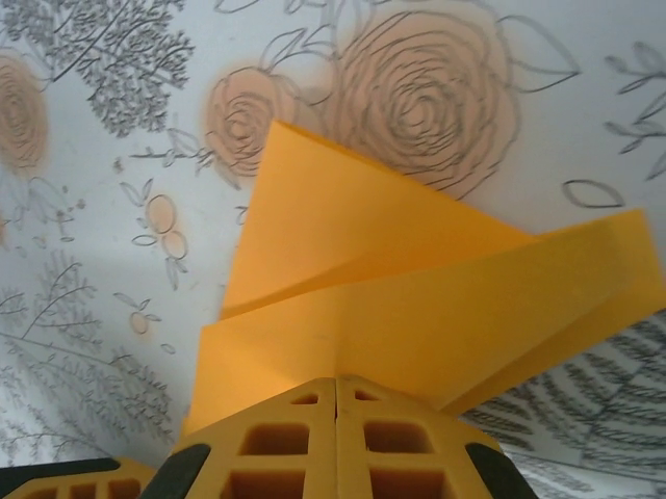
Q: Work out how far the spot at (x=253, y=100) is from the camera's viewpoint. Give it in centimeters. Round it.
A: The camera is 10 cm from the spot at (x=253, y=100).
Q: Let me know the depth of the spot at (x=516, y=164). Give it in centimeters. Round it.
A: Approximately 8 cm.
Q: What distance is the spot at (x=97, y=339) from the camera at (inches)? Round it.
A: Approximately 6 in.
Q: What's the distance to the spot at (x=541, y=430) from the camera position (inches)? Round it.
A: Estimated at 3 in.
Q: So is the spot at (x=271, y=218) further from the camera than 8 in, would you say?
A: no
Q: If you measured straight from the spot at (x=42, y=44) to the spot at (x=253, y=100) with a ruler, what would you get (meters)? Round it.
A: It's about 0.09 m.
